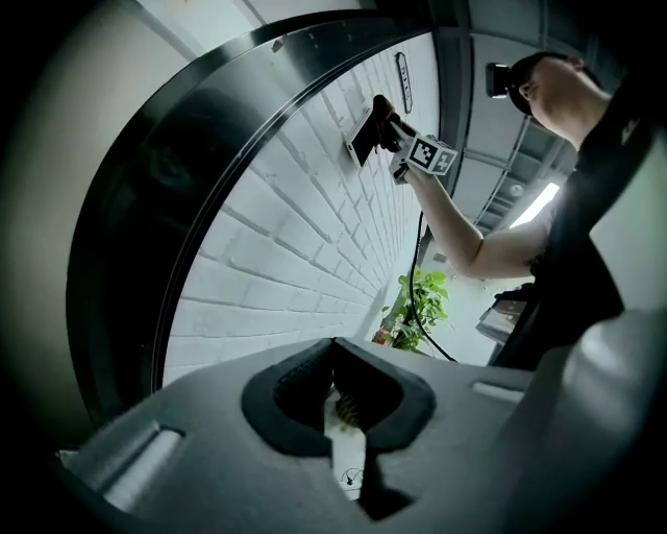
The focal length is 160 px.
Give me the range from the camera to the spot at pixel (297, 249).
I'd estimate 30.4 centimeters.
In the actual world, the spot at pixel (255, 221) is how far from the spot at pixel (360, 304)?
Estimated: 76.2 centimeters.
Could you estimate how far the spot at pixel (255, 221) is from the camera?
Somewhere near 20.9 centimeters.
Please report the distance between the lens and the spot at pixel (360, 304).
86.8 centimeters or so.
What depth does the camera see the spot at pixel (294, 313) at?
It's roughly 37.5 centimeters from the lens.
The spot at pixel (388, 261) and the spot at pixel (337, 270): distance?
I get 68.8 centimeters.
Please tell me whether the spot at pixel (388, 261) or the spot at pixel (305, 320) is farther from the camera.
The spot at pixel (388, 261) is further away.
